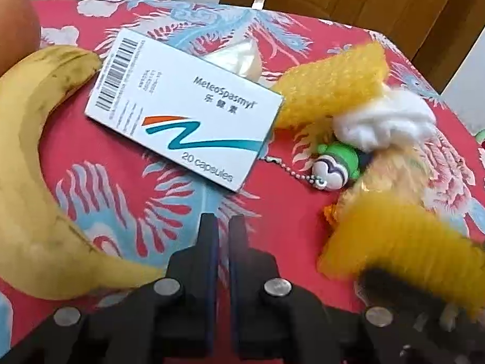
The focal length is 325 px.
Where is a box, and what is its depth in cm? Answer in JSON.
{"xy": [186, 116], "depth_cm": 14.8}
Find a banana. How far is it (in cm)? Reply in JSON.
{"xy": [14, 172], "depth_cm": 10.0}
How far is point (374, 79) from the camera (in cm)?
14.5
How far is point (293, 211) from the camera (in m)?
0.162
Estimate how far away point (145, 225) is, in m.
0.135
